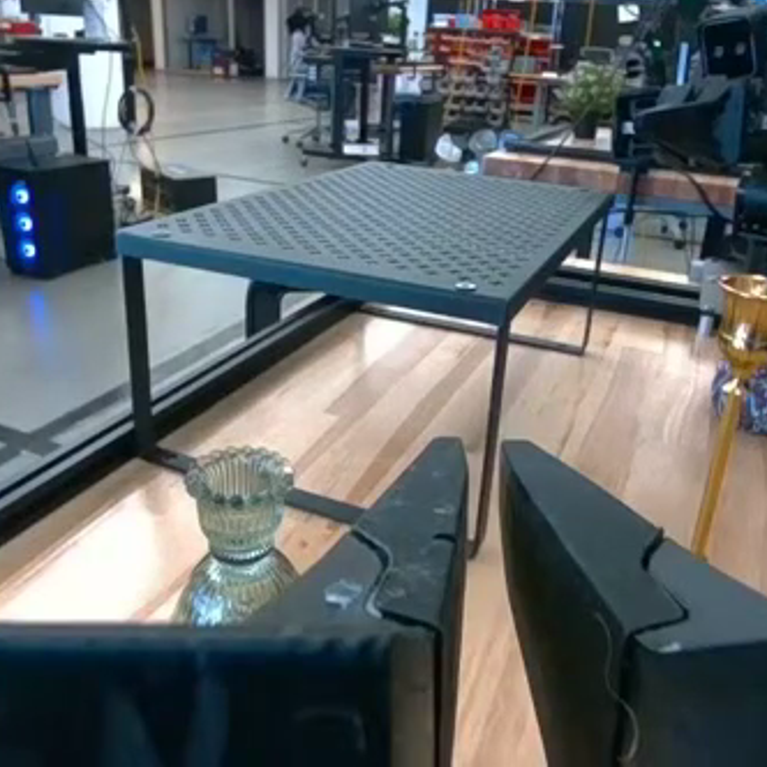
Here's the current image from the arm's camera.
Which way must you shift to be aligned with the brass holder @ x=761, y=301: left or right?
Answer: right
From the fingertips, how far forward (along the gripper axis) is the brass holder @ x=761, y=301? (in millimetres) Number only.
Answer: 174
